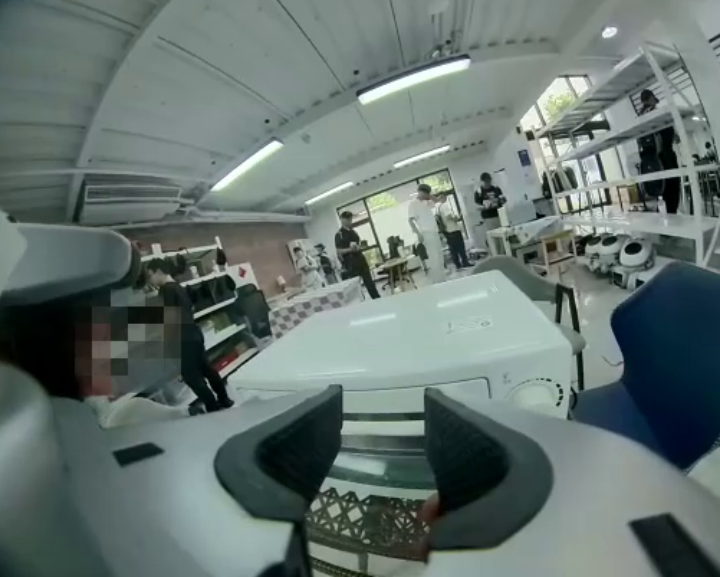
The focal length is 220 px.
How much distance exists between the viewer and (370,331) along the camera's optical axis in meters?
0.284

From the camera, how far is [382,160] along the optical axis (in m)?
4.003

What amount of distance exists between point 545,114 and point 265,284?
22.080 ft

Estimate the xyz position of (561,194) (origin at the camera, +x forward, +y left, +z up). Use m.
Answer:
(1.925, -2.516, 1.182)

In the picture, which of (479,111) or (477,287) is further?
(479,111)

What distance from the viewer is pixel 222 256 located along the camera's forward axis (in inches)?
121.74

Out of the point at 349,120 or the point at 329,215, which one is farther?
the point at 329,215

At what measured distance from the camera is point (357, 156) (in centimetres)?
394.3

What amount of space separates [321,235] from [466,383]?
5.178 metres

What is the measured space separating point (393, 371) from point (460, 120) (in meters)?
4.812

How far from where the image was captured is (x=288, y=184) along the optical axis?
4.274 metres

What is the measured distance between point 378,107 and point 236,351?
4.236 m

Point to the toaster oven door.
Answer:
(378, 456)

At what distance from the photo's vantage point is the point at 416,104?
2583 mm

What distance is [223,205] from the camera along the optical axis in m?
3.908

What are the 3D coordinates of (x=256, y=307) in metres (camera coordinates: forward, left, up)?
(3.258, 1.618, -0.296)

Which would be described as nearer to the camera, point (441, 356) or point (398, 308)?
point (441, 356)

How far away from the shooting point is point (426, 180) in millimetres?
4460
